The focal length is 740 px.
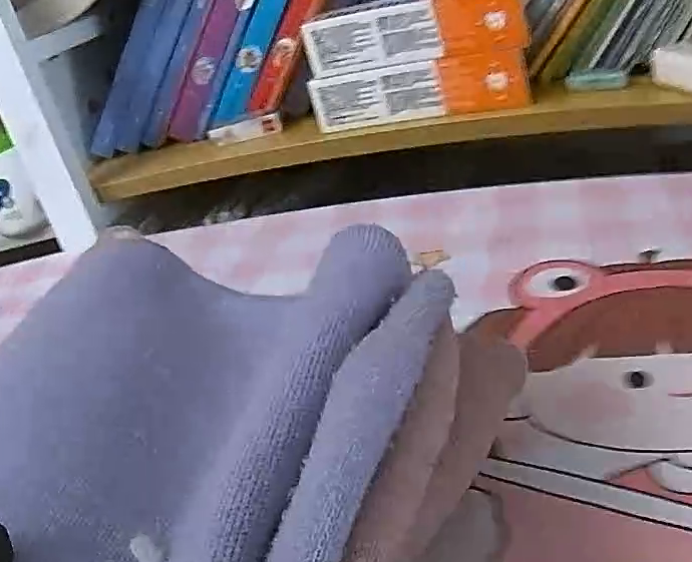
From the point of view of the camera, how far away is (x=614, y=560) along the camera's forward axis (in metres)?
0.201

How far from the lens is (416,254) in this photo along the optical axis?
41.0cm

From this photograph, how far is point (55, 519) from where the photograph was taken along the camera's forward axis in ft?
0.512

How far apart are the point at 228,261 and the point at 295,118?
0.155m

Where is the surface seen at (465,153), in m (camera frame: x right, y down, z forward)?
(0.088, -0.095, 0.541)

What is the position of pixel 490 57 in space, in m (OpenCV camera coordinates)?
(0.096, -0.147, 0.469)

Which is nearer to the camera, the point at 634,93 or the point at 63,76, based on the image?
the point at 634,93

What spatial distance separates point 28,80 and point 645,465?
1.581 feet

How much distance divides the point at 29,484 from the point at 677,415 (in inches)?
8.48

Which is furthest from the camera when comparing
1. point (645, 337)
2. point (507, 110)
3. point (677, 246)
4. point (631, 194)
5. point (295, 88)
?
point (295, 88)

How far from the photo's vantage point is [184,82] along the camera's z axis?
0.581 m

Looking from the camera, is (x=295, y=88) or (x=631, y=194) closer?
(x=631, y=194)

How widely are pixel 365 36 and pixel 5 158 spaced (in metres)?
0.350

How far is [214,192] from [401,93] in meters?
0.186

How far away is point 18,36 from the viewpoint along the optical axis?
1.653ft

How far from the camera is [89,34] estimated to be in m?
0.594

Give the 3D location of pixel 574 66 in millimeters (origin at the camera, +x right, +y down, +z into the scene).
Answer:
(164, -158, 506)

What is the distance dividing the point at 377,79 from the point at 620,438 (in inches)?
12.51

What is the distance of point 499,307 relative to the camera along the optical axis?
34.2 centimetres

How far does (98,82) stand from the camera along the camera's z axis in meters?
0.632

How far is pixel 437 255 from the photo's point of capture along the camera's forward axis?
1.322ft

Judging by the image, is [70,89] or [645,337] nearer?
[645,337]

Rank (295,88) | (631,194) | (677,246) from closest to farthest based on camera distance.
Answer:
(677,246) < (631,194) < (295,88)
